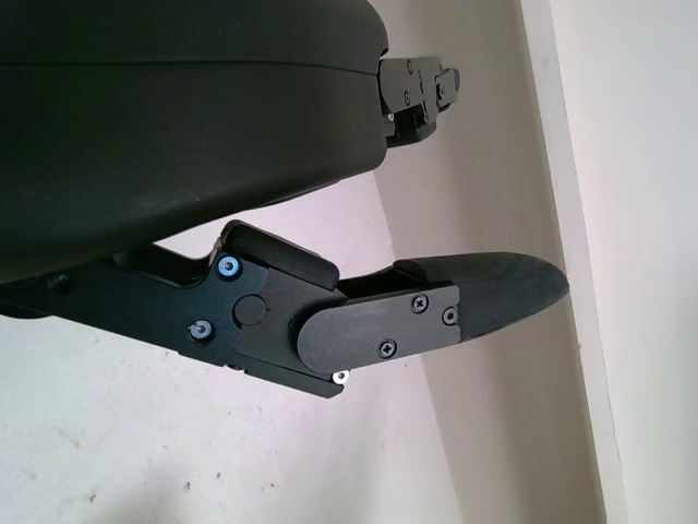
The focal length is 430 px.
For pixel <229, 418> and pixel <468, 466>, whose distance to the camera is larger?
Answer: pixel <468, 466>
For pixel <293, 289> and pixel <63, 508>, whose distance to the camera is larger?
Answer: pixel <63, 508>
For pixel <243, 483> and pixel <93, 369>, whose distance to the camera is larger?
Answer: pixel <243, 483>
Tell me the distance between the camera and pixel <544, 391>. Give it in cm. Number only.
Answer: 61.0
